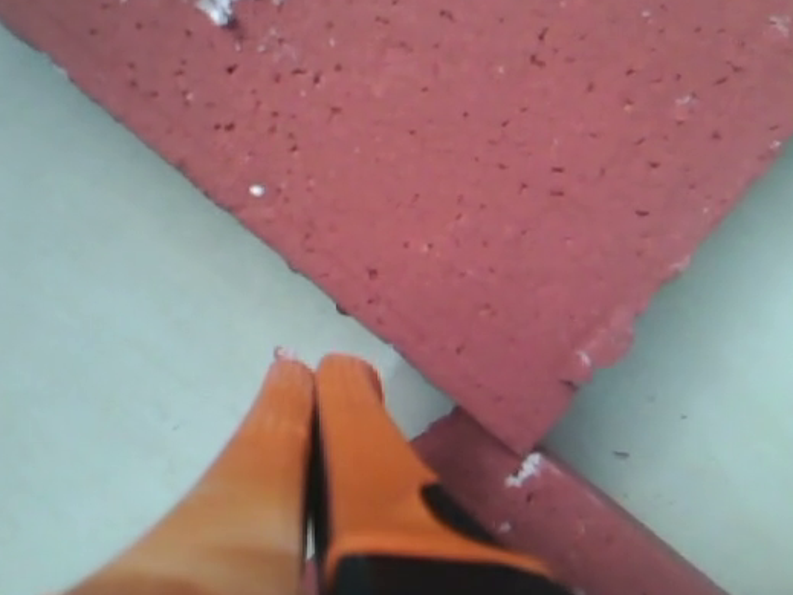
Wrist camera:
In order to align with the brick at (x=477, y=109), should the arm translate left or right?
My answer: right.
How much further along its pointing direction must the tool tip go to reach the level of the brick at (x=477, y=109)?
It's 3.3 centimeters.
What's the vertical misalignment between the gripper heading and the brick at (x=477, y=109), seen in the wrist cam?
Looks like 4.2 centimeters up.
